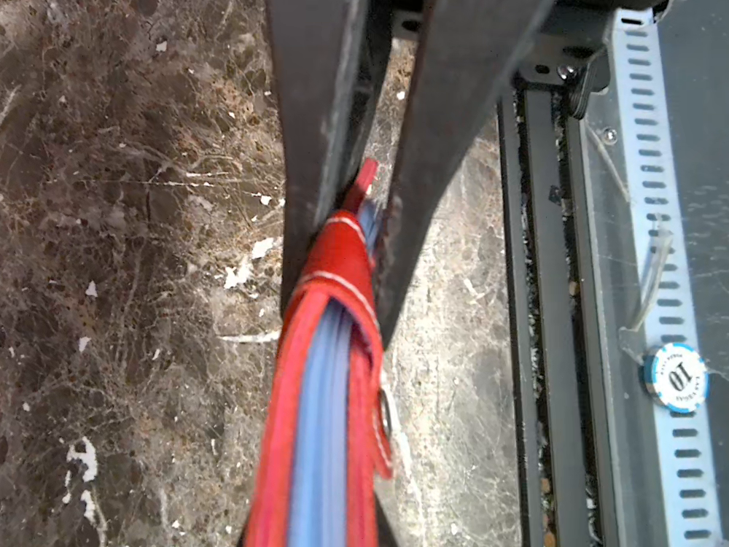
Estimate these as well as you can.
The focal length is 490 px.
Given a 56 mm finger opening, is the poker chip too wide? (Y/N) Answer: N
Would the poker chip have to shift to the right or to the left to be centred horizontally in the shot? Answer: Left
